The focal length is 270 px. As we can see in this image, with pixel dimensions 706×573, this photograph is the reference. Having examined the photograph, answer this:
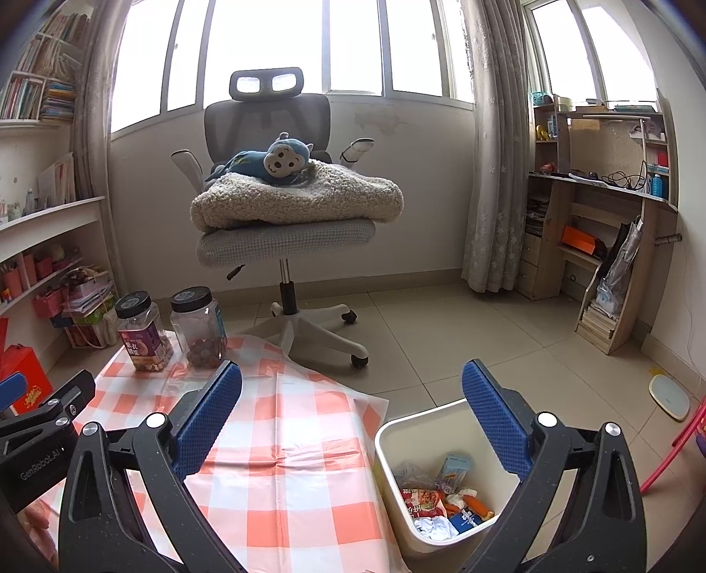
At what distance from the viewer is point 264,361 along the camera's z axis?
53.0cm

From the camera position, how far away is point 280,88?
873mm

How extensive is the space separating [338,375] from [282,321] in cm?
26.9

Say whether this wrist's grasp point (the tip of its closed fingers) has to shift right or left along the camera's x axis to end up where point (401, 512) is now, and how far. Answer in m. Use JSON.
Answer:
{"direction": "right", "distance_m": 0.058}

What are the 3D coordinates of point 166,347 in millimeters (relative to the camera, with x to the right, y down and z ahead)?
(-435, 138, 514)

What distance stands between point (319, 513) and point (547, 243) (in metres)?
1.54

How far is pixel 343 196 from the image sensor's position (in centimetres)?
62.1

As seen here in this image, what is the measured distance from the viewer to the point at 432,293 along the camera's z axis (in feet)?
4.76

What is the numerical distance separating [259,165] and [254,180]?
0.05 m

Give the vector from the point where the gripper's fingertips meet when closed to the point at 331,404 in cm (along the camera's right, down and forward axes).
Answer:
(-3.8, 16.0, 30.1)

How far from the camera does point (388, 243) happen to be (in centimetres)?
143.5

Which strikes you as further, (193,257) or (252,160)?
(193,257)

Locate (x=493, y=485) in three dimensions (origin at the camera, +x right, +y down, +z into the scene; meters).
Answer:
(0.262, 0.368, 0.358)

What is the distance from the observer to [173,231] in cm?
115.9

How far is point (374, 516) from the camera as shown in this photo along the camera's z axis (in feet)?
0.79

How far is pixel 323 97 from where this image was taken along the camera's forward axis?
35.95 inches

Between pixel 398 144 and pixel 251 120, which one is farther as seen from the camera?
pixel 398 144

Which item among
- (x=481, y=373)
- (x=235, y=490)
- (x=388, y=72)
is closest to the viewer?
(x=481, y=373)

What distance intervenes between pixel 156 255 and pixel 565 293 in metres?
2.45

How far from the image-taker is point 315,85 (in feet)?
3.64

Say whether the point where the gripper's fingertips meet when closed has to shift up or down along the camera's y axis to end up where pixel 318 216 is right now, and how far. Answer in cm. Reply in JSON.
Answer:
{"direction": "up", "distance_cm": 20.5}

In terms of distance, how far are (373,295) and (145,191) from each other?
1365 millimetres

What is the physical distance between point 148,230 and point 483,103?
1828 mm

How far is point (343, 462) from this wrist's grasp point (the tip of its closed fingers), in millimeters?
280

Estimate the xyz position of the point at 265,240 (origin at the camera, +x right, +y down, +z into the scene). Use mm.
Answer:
(-193, -104, 572)

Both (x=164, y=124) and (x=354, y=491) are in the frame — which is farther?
(x=164, y=124)

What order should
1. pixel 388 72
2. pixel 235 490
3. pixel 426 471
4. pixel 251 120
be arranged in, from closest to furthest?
pixel 235 490, pixel 426 471, pixel 251 120, pixel 388 72
